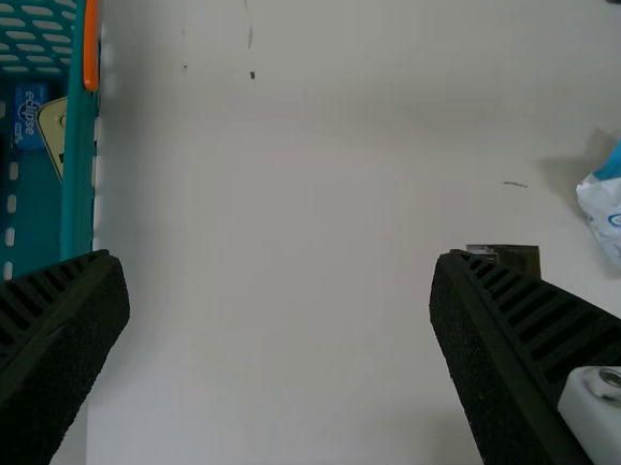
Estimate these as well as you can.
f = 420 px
[INFO] range to the surface at (598, 68): 41cm
[INFO] line length the surface at (120, 31) to the surface at (327, 205): 23cm
[INFO] the surface at (327, 205) depth (from camera): 36cm
[INFO] the surface at (287, 24) range from camera: 37cm
